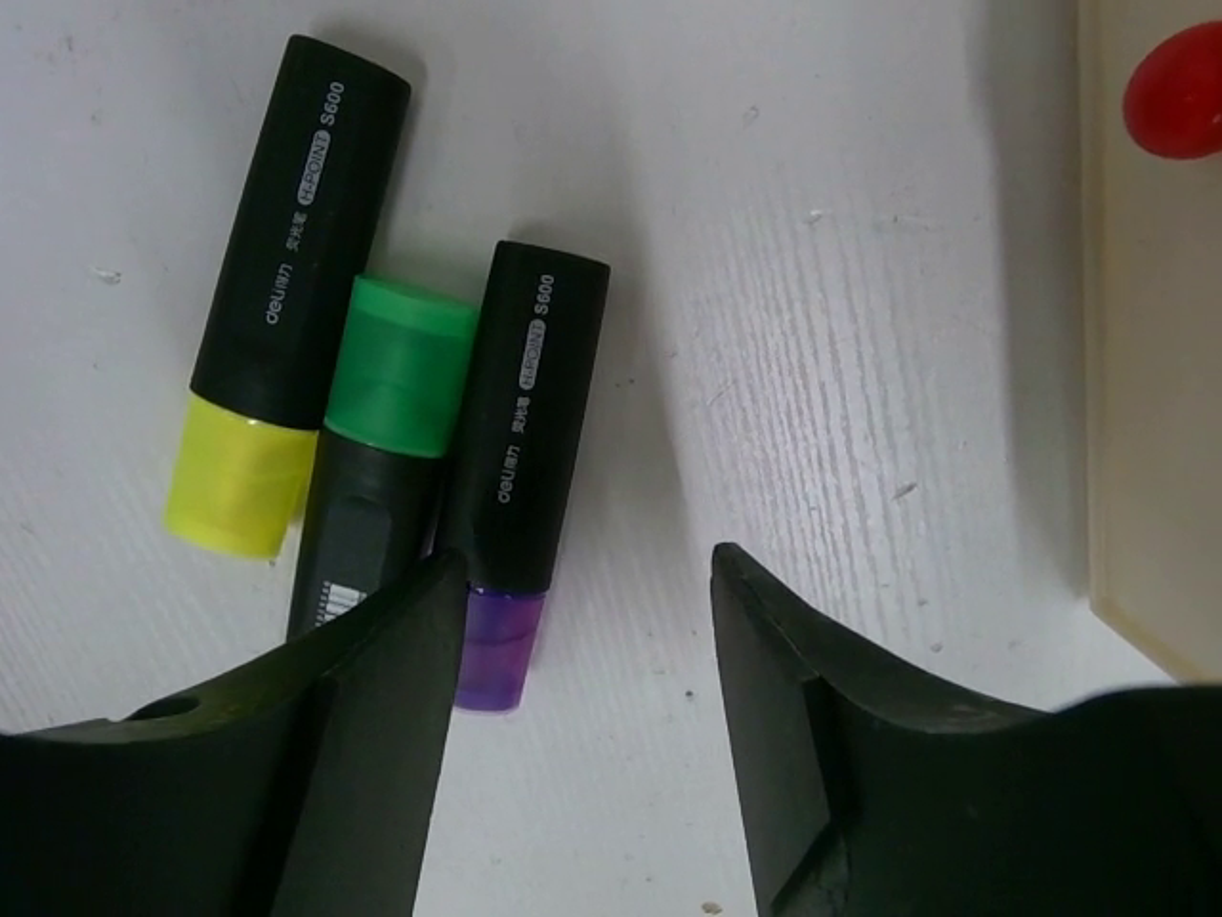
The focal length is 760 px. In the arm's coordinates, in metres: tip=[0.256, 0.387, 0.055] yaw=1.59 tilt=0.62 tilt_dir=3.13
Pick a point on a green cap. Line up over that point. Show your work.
Green cap: pixel (405, 352)
Spot straight below the gripper: (590, 518)
Offset right in the picture ≈ -0.035 m
Offset up in the picture ≈ 0.041 m
Picture right, in the arm's axes = (cos(yaw), sin(yaw)) = (cos(1.59), sin(1.59)) = (-0.019, 1.000)
Picture up, in the arm's axes = (-sin(yaw), cos(yaw)) = (-1.000, -0.019)
Move = offset right * picture right + offset up * picture up = -0.035 * (-0.019, 1.000) + 0.041 * (-1.000, -0.019) = (-0.040, -0.036) m
New position = tip + move = (0.256, 0.387) + (-0.040, -0.036) = (0.216, 0.351) m
Distance to move = sqrt((-0.040)^2 + (-0.036)^2) = 0.054 m
Lined up before the move (within 0.02 m)? 0.054 >= 0.02, so no
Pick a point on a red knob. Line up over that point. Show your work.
Red knob: pixel (1173, 96)
Spot straight below the gripper: (590, 518)
Offset right in the picture ≈ 0.091 m
Offset up in the picture ≈ 0.080 m
Picture right, in the arm's axes = (cos(yaw), sin(yaw)) = (cos(1.59), sin(1.59)) = (-0.019, 1.000)
Picture up, in the arm's axes = (-sin(yaw), cos(yaw)) = (-1.000, -0.019)
Move = offset right * picture right + offset up * picture up = 0.091 * (-0.019, 1.000) + 0.080 * (-1.000, -0.019) = (-0.082, 0.089) m
New position = tip + move = (0.256, 0.387) + (-0.082, 0.089) = (0.174, 0.476) m
Distance to move = sqrt((-0.082)^2 + 0.089^2) = 0.121 m
Lined up before the move (within 0.02 m)? 0.121 >= 0.02, so no
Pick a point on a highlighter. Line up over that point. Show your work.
Highlighter: pixel (333, 125)
Spot straight below the gripper: (590, 518)
Offset right in the picture ≈ -0.045 m
Offset up in the picture ≈ 0.083 m
Picture right, in the arm's axes = (cos(yaw), sin(yaw)) = (cos(1.59), sin(1.59)) = (-0.019, 1.000)
Picture up, in the arm's axes = (-sin(yaw), cos(yaw)) = (-1.000, -0.019)
Move = offset right * picture right + offset up * picture up = -0.045 * (-0.019, 1.000) + 0.083 * (-1.000, -0.019) = (-0.082, -0.047) m
New position = tip + move = (0.256, 0.387) + (-0.082, -0.047) = (0.174, 0.340) m
Distance to move = sqrt((-0.082)^2 + (-0.047)^2) = 0.095 m
Lined up before the move (within 0.02 m)? 0.095 >= 0.02, so no
